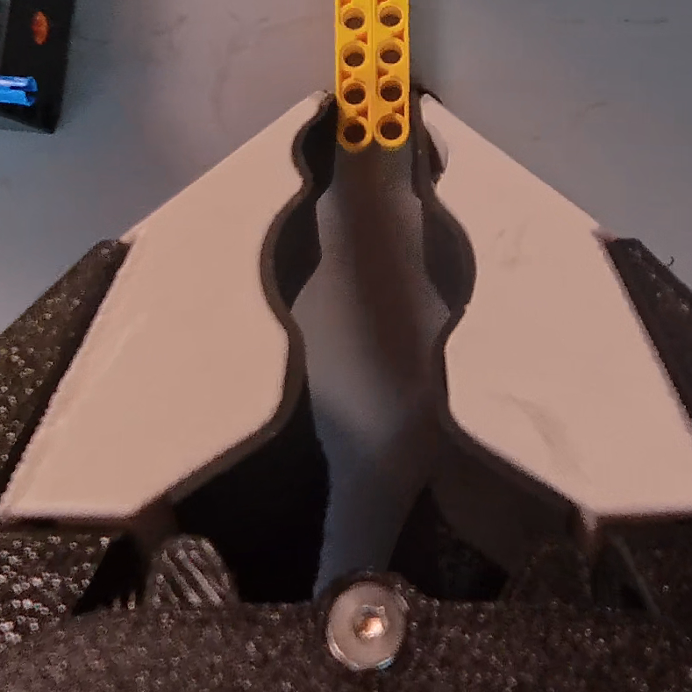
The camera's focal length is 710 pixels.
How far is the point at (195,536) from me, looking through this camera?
The camera is 71 mm from the point at (195,536).

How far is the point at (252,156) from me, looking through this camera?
The camera is 112 mm from the point at (252,156).

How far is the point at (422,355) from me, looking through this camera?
The camera is 154 mm from the point at (422,355).

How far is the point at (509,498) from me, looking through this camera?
The camera is 74 mm from the point at (509,498).

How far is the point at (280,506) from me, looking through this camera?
The camera is 78 mm from the point at (280,506).

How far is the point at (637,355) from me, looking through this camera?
The camera is 80 mm from the point at (637,355).

